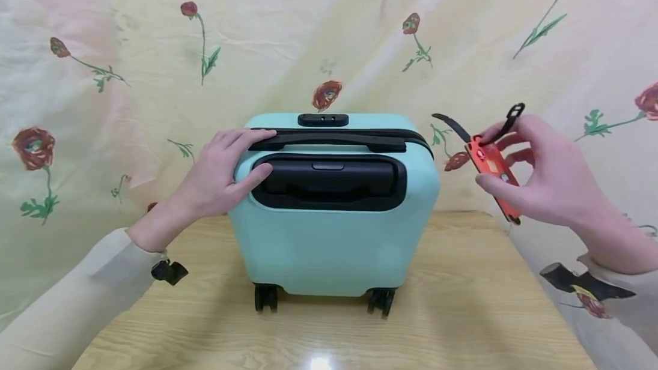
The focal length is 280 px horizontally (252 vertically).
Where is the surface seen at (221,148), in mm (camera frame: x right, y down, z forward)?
(-139, -52, 359)

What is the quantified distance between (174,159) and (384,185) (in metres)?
0.542

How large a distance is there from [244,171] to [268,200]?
0.054 meters

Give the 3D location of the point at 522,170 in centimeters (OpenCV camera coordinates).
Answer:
(23.8, -2.0, 36.7)

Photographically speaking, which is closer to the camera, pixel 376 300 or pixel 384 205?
pixel 384 205

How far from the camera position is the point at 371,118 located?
1.549ft

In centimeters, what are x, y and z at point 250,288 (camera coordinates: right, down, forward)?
(-18.0, 26.2, 65.0)

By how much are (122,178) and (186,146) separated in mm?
165

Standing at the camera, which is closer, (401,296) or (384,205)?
(384,205)

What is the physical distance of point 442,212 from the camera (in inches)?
34.95

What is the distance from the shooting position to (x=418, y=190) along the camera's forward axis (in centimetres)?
37.7

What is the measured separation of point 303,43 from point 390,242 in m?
0.396

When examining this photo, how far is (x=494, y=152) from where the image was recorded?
1.172ft

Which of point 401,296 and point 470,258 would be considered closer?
point 401,296

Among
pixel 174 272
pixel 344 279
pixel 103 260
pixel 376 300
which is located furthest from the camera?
pixel 376 300

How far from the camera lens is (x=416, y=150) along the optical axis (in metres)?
0.400

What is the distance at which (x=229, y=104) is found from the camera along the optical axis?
570 millimetres

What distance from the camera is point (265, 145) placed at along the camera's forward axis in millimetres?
394

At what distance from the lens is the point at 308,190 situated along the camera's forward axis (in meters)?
0.379

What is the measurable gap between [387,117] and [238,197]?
28.4 centimetres

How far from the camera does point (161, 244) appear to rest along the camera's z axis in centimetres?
33.0

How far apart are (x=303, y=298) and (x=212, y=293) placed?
0.207 m

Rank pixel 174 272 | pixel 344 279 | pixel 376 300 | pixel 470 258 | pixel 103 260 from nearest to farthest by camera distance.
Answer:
pixel 103 260, pixel 174 272, pixel 344 279, pixel 376 300, pixel 470 258
